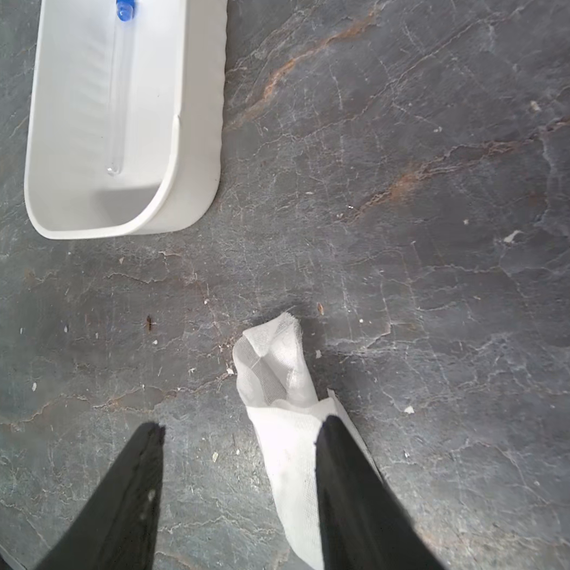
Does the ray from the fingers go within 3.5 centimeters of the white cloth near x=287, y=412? no
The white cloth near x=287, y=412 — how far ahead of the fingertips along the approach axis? around 6.9 centimeters
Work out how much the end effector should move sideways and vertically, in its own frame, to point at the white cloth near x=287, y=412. 2.6 centimeters right, then 6.8 centimeters down
